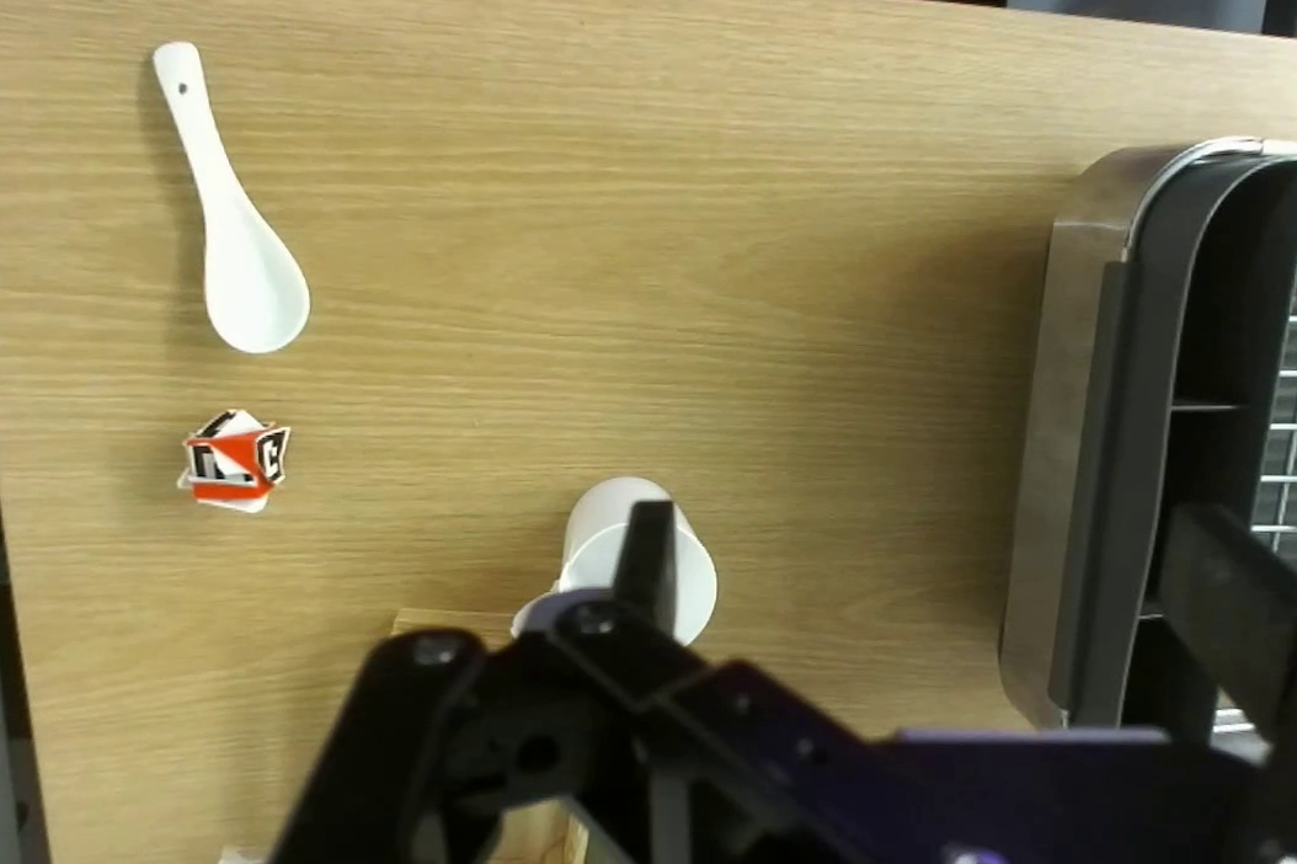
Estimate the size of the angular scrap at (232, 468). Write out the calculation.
Actual size ≈ 4.7 cm
Edges: (228, 509), (240, 410)
Size in pixels = √((240 - 228)² + (509 - 410)²) = 100 px
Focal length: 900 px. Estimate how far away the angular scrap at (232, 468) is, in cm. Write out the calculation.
Depth = focal length × actual size / size in pixels = 900 × 4.7 / 100 = 42.3 cm
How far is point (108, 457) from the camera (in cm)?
43.3
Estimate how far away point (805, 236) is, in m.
0.473
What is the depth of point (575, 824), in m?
0.526
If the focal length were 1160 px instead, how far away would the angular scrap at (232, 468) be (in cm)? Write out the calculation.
Depth = focal length × actual size / size in pixels = 1160 × 4.7 / 100 = 54.5 cm
